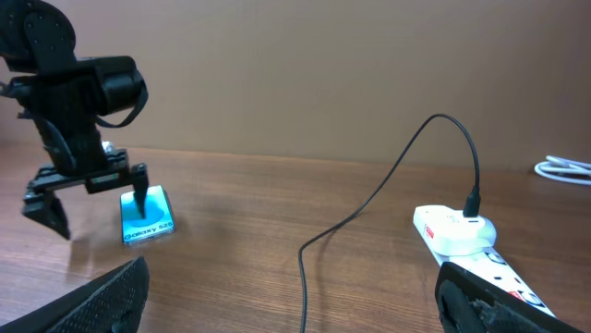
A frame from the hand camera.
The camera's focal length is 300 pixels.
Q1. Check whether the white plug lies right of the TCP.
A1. Yes

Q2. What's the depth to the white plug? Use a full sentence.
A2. The white plug is at a depth of 0.316 meters.

